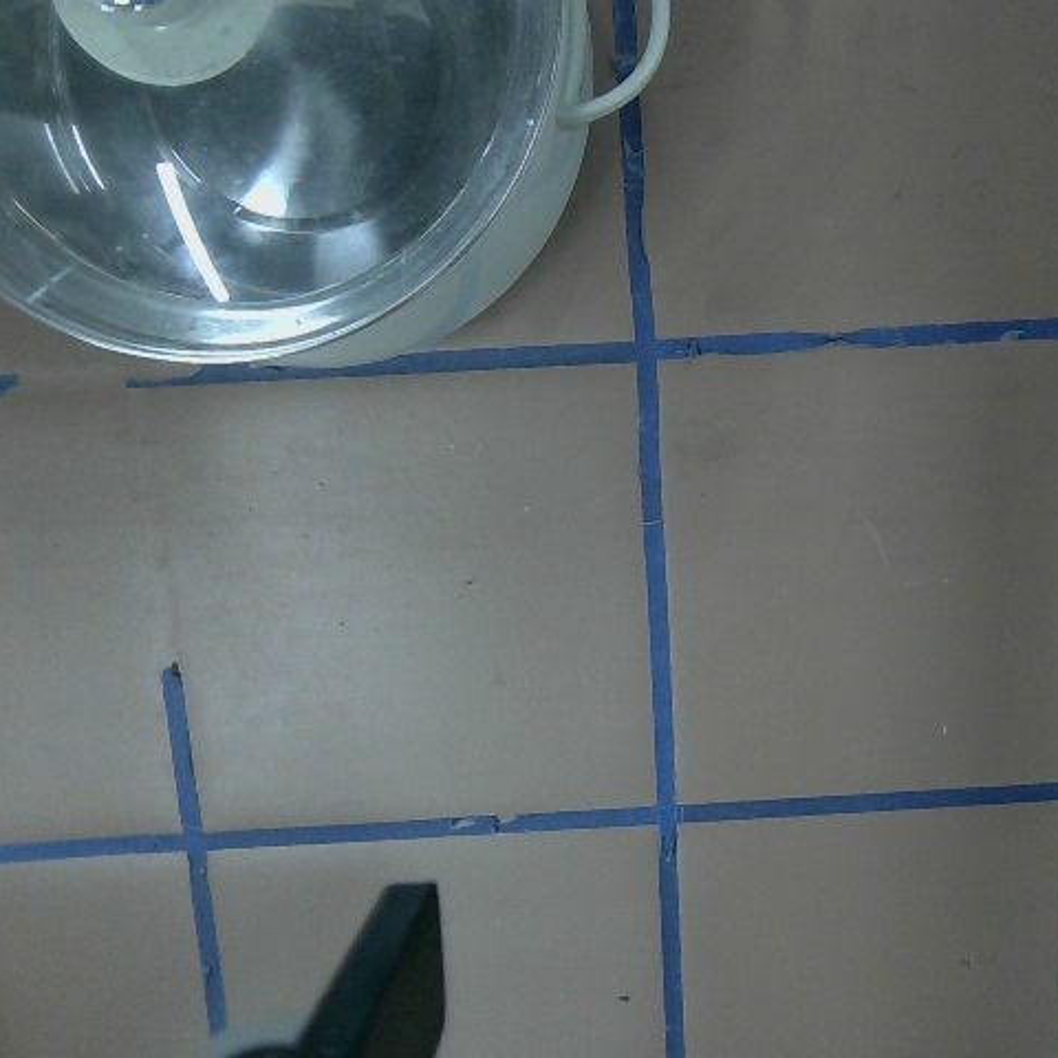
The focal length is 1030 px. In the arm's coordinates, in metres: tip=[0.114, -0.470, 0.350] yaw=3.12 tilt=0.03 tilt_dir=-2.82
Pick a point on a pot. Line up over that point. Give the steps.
Pot: at (490, 254)
Going straight down, the gripper lands at: (679, 573)
Error right in the image ≈ -0.072 m
Error up in the image ≈ 0.140 m
Image right, in the arm's axes = (cos(yaw), sin(yaw)) = (cos(3.12), sin(3.12)) = (-1.000, 0.022)
Image up, in the arm's axes = (-sin(yaw), cos(yaw)) = (-0.022, -1.000)
Move = error right × image right + error up × image up = -0.072 × (-1.000, 0.022) + 0.140 × (-0.022, -1.000) = (0.069, -0.142) m
Goal = tip + move = (0.114, -0.470) + (0.069, -0.142) = (0.183, -0.612) m
Distance to move = √(0.069² + (-0.142)²) = 0.158 m
Lined up before moving (within 0.02 m)? 0.158 ≥ 0.02, so no
